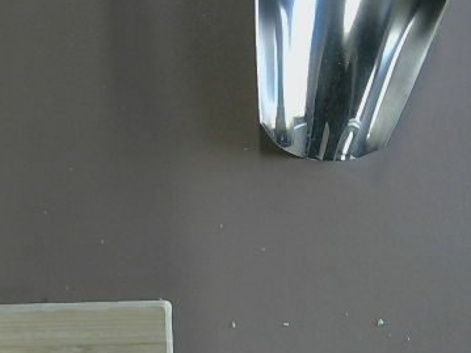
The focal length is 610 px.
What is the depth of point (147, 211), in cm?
34.0
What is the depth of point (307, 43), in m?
0.314
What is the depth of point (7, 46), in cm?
34.3
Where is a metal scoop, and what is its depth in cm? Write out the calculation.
Pixel: (354, 13)
Edges: (255, 24), (437, 24)
Size in pixels = 437 - 255 = 182 px
Actual size ≈ 9.1 cm
Distance = focal length · actual size / size in pixels = 610 · 9.1 / 182 = 30.5 cm
